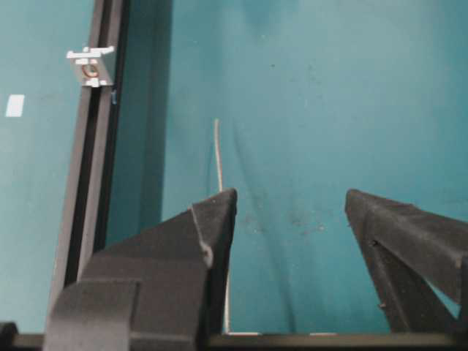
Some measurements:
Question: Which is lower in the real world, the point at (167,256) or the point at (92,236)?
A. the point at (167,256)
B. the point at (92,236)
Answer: B

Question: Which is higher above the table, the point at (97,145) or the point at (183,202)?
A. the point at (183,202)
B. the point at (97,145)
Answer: B

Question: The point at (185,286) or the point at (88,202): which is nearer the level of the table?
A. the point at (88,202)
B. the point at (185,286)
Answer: A

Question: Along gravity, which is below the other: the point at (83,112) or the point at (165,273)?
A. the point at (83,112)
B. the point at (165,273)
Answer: A

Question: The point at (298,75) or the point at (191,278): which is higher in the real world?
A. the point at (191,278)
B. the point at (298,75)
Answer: A

